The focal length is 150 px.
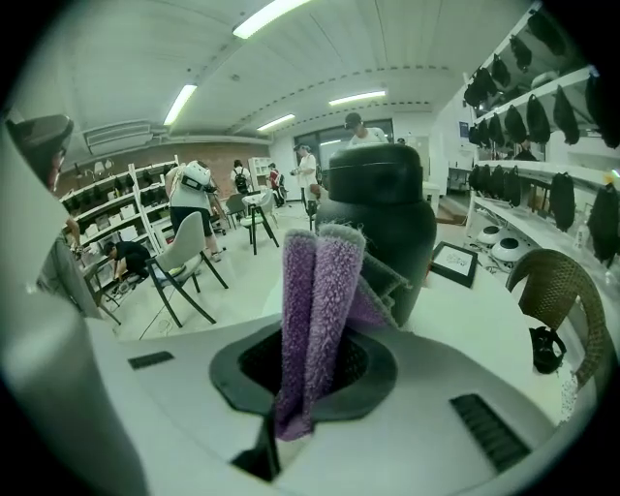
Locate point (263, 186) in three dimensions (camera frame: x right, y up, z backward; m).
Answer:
(-1.617, 2.026, -4.929)

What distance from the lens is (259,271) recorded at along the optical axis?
5.111ft

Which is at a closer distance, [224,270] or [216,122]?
[224,270]

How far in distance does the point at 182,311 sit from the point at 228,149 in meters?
4.692

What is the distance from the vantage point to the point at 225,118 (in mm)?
2807

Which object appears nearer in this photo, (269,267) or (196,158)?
(269,267)

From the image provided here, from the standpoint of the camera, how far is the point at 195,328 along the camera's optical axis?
0.884 meters

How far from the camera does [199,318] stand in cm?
98.8

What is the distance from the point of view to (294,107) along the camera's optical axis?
9.766 ft

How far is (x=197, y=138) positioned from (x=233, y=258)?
3539 mm

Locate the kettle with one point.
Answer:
(387, 214)

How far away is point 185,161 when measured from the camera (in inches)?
110.46

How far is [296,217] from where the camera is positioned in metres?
3.382

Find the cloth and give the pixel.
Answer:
(320, 282)

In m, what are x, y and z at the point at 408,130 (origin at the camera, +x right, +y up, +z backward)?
(2.639, 3.000, -2.861)

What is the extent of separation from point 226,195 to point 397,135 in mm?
5214

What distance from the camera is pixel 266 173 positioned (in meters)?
4.932

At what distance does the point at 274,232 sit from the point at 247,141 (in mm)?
3753

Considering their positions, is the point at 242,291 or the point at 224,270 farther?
the point at 224,270
